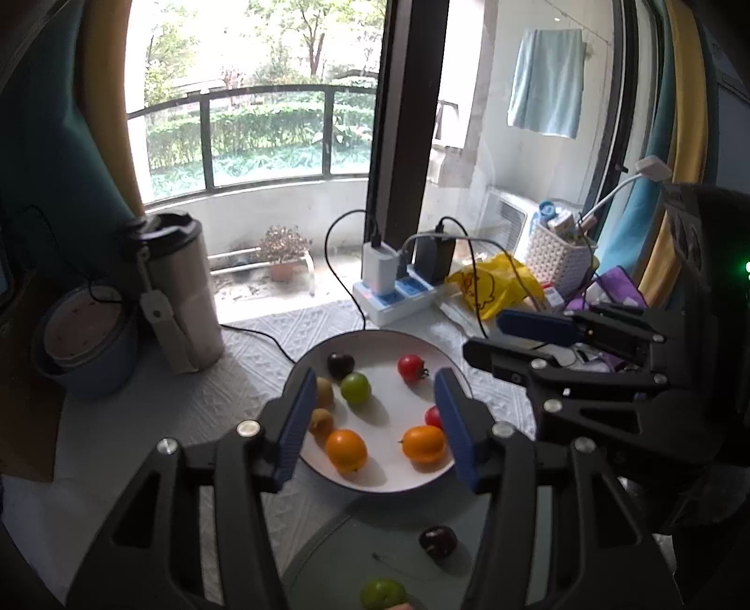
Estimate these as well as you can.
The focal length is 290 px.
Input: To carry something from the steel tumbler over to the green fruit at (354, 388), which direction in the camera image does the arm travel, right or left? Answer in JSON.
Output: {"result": "right"}
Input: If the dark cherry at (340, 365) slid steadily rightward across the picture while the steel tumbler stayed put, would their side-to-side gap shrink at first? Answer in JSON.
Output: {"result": "no"}
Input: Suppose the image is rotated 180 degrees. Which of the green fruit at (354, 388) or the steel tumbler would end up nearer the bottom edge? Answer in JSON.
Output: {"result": "the steel tumbler"}
